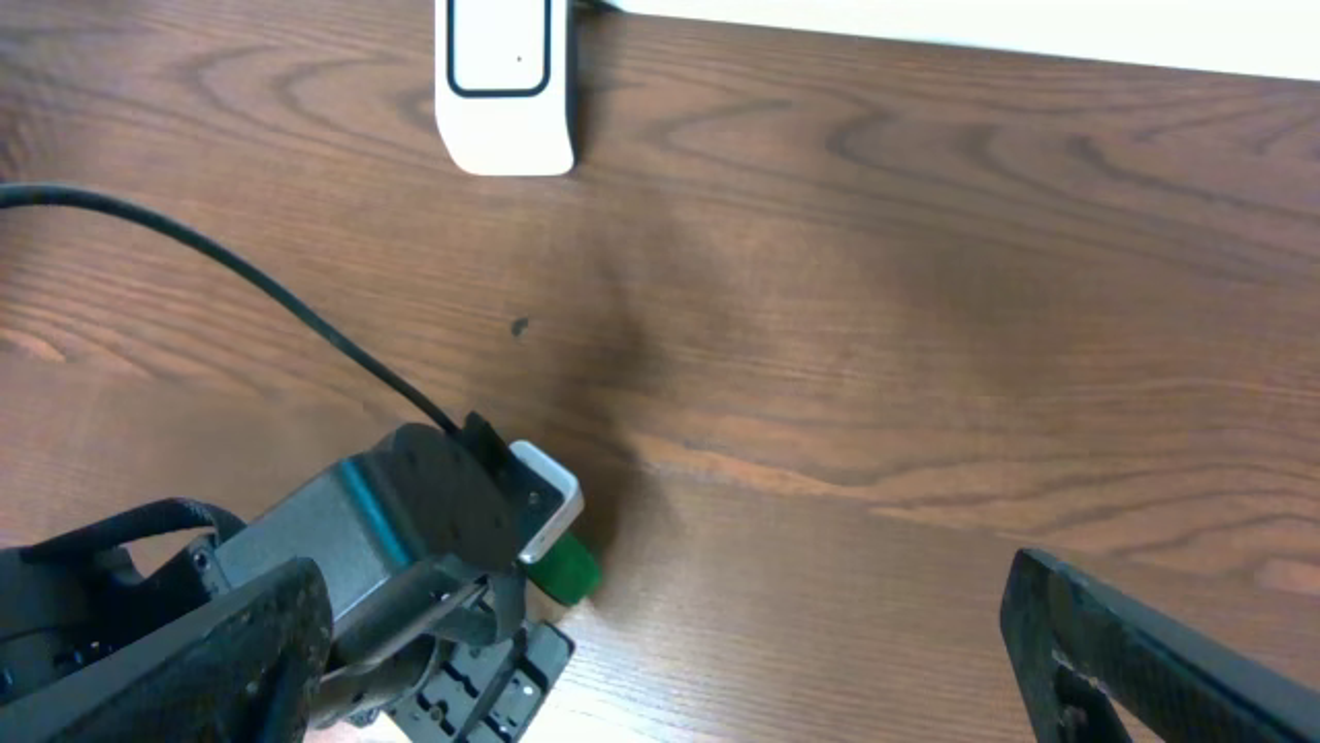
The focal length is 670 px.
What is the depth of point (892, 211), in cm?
46.8
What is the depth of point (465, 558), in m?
0.198
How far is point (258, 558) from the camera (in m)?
0.184
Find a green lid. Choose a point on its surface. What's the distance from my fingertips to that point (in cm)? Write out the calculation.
Where the fingertips would meet: pixel (652, 614), depth ≈ 9.5 cm
Green lid: pixel (562, 568), depth ≈ 37.6 cm
Ahead = object depth - fingertip depth = 37.6 - 9.5 = 28.1 cm
Right of the fingertips ≈ -5.1 cm
Down from the fingertips ≈ 7.8 cm
Straight-line distance = √(ahead² + right² + down²) = √(28.1² + (-5.1)² + 7.8²) = 29.6 cm
